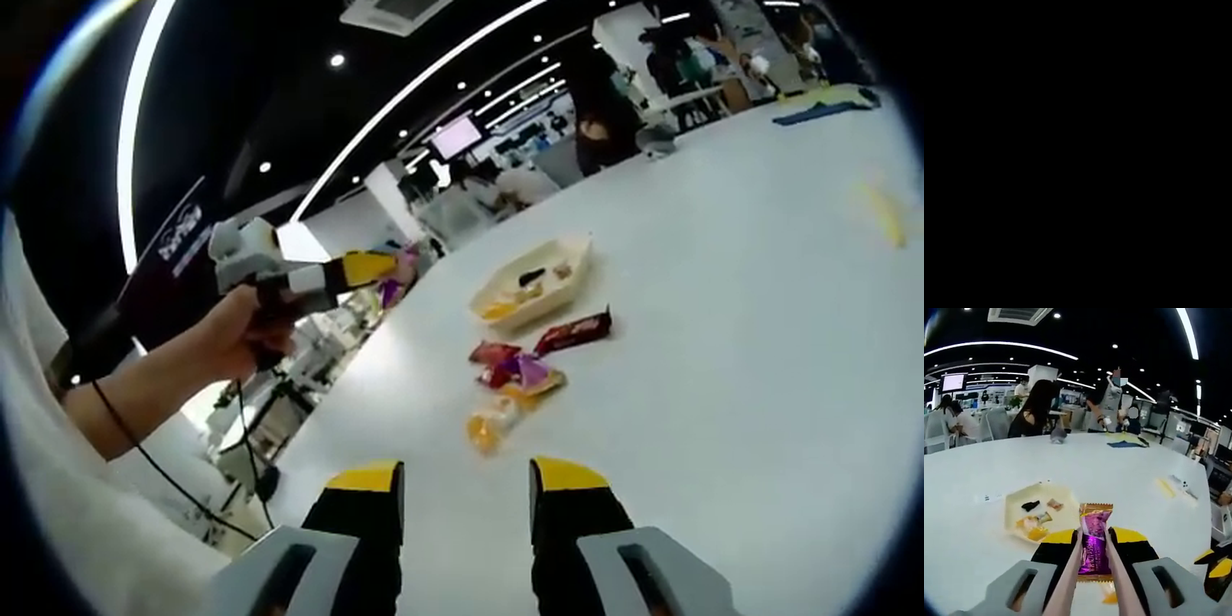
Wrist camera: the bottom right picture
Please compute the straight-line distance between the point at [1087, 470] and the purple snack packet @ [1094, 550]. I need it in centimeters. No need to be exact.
52
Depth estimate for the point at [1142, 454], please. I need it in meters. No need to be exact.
0.98
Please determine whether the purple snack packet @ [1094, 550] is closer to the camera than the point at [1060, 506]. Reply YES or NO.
YES
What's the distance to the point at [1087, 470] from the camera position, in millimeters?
604
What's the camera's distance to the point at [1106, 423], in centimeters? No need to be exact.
138
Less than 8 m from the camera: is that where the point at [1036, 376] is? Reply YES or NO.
YES
